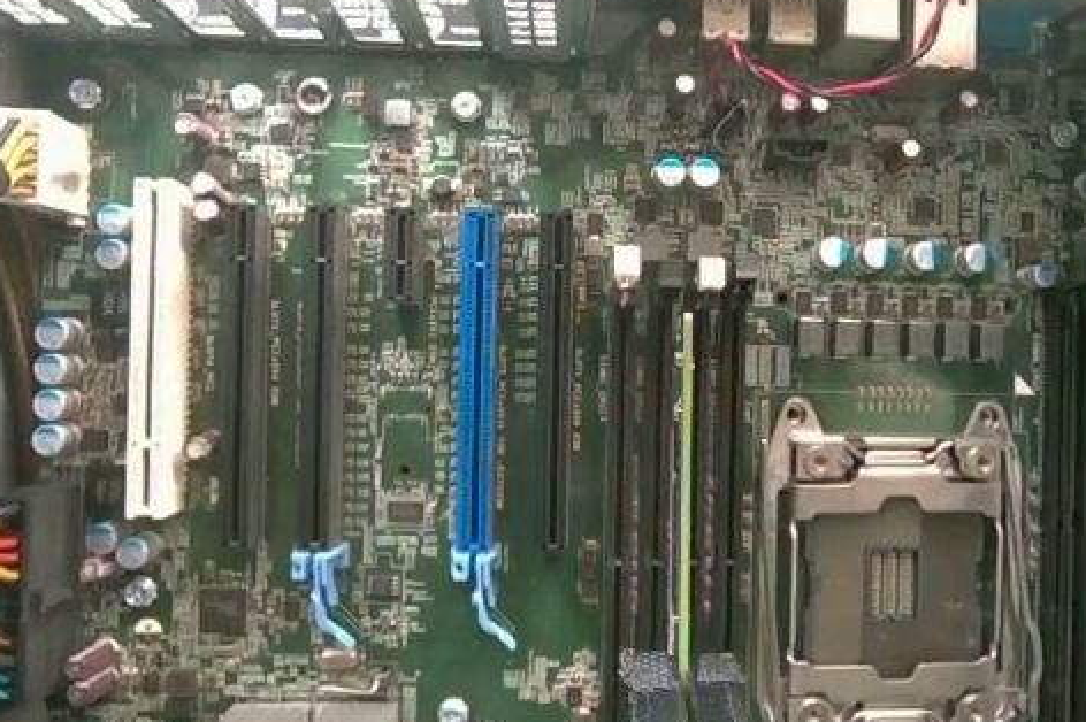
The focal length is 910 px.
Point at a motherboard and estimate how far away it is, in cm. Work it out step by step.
Position in the image: (528, 323)
Edges: (52, 468), (1038, 428)
Size in pixels = √((1038 − 52)² + (468 − 428)²) = 987 px
Real size ≈ 27.0 cm
Distance from the camera = focal length × real size ÷ size in pixels = 910 × 27.0 ÷ 987 = 24.9 cm
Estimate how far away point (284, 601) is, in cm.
24.2
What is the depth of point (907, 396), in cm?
25.6
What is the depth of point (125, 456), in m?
0.238
